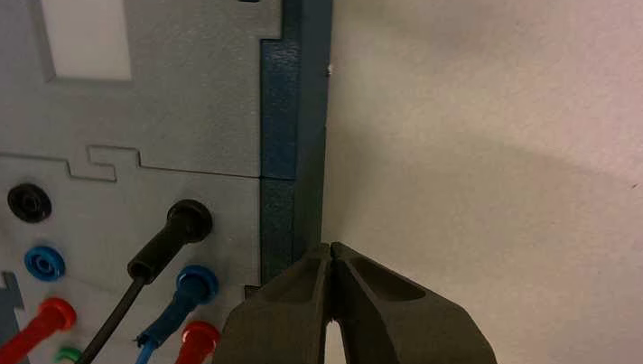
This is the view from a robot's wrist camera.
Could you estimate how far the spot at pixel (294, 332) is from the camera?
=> approx. 7.4 centimetres
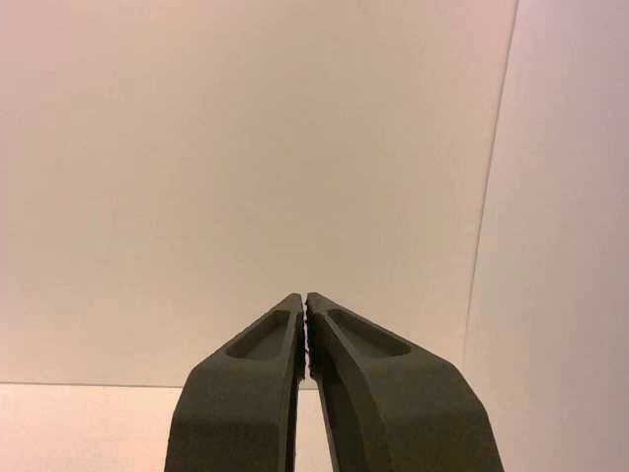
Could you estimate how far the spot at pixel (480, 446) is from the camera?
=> approx. 7.1 centimetres
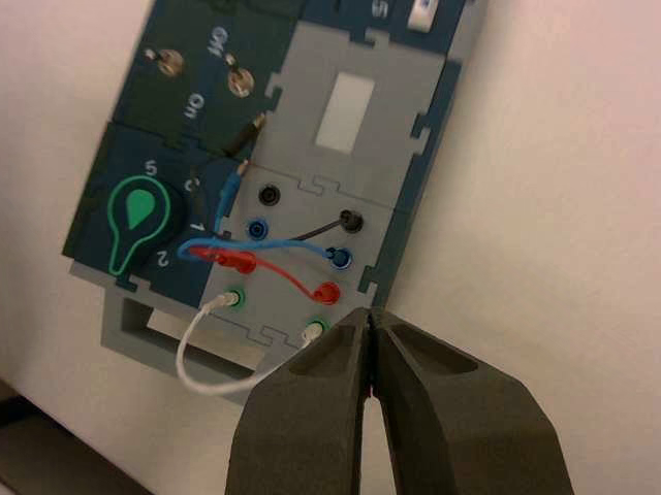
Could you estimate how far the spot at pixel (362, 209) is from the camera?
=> approx. 26.9 centimetres
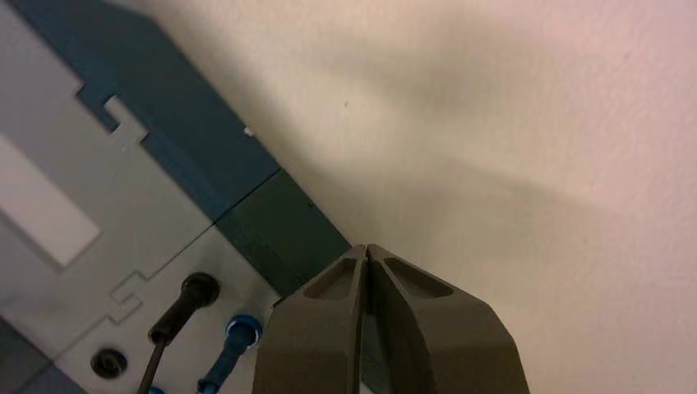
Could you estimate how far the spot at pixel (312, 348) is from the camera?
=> approx. 7.0 centimetres
